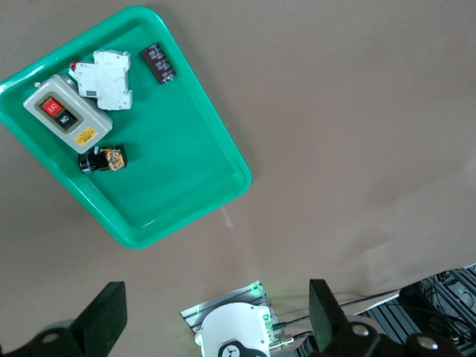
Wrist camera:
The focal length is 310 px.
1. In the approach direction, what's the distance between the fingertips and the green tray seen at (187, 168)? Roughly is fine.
0.37 meters
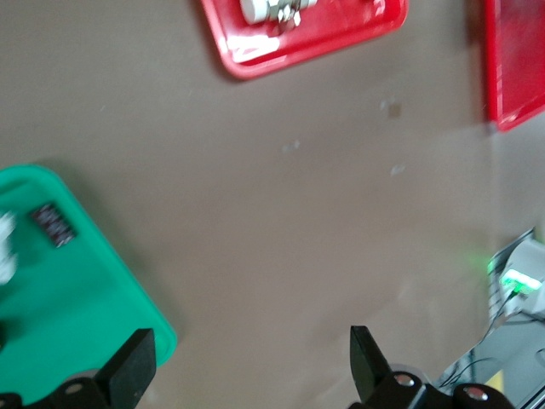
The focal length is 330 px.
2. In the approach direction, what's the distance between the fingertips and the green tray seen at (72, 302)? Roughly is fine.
0.27 meters
